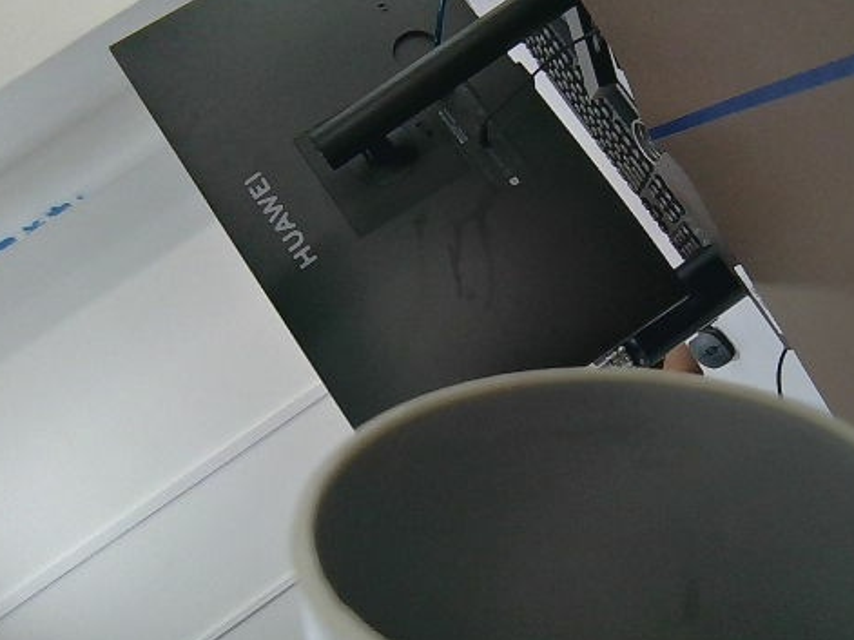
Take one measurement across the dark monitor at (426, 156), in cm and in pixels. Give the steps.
True size ~ 30.7 cm
Edge pixels: (252, 268), (528, 91)
Size in pixels = sqrt((528 - 252)**2 + (268 - 91)**2) = 328 px
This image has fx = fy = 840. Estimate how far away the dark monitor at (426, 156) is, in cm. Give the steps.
Distance = focal length * true size / size in pixels = 840 * 30.7 / 328 = 78.6 cm
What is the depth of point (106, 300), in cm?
242.9
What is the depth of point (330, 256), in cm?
75.8
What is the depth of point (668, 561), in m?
0.15
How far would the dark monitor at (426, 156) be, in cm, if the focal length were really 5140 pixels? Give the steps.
Distance = focal length * true size / size in pixels = 5140 * 30.7 / 328 = 481.1 cm
